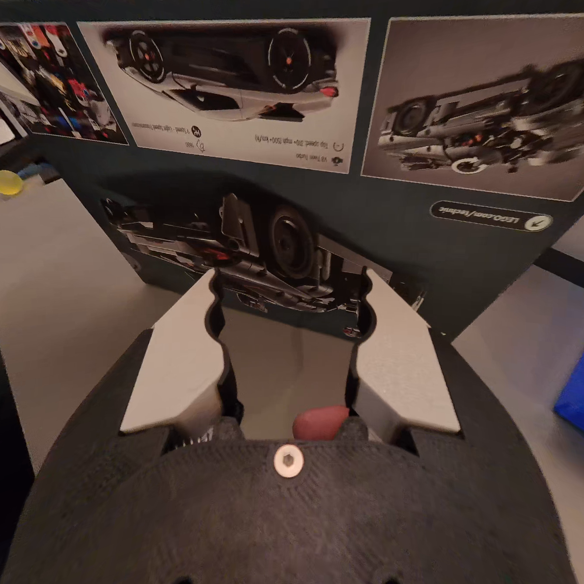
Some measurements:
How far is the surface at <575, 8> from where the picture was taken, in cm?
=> 7.6
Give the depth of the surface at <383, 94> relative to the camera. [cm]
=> 10.5
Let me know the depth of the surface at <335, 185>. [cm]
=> 14.2
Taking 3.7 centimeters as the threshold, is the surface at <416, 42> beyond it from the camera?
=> Yes.
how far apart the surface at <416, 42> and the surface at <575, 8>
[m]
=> 0.044
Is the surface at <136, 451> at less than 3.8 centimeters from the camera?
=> No.
